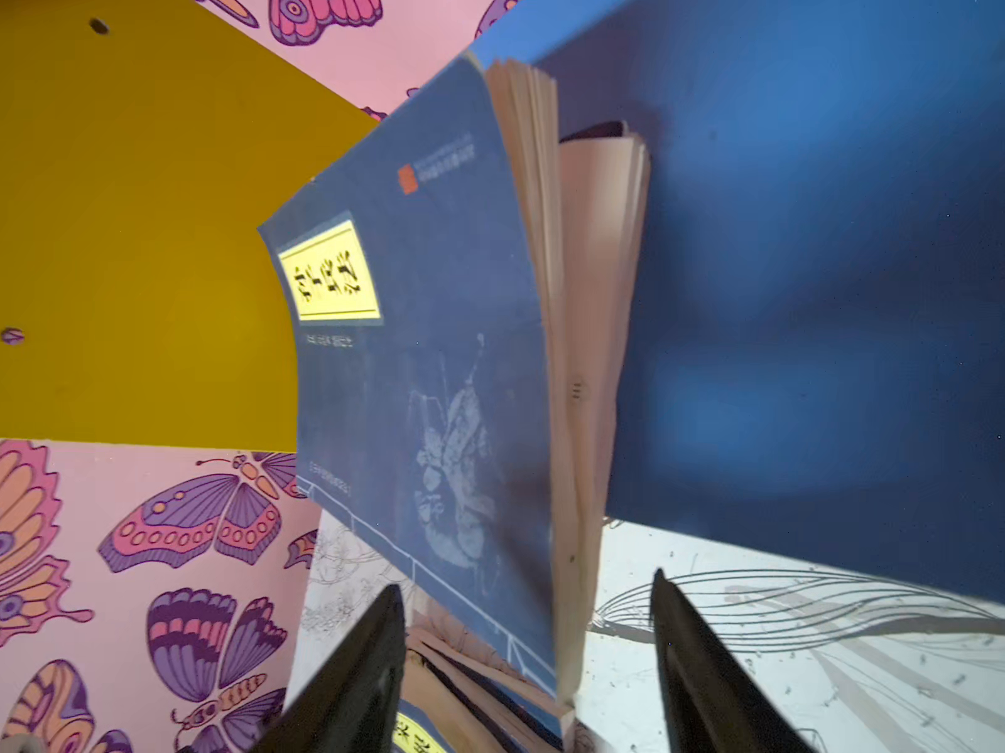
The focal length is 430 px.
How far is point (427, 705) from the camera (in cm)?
29.6
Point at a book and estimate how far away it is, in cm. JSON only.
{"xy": [455, 246], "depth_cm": 10.5}
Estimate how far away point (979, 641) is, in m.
0.16
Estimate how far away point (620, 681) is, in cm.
25.3
